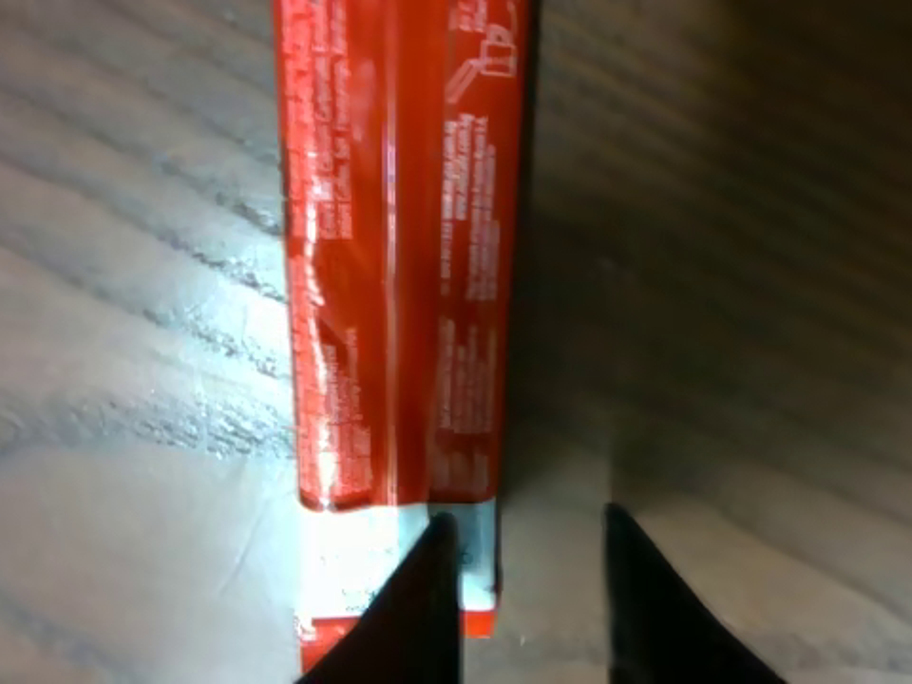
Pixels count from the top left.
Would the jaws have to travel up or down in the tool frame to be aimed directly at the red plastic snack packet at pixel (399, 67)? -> Up
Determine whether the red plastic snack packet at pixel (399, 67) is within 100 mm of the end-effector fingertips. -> Yes
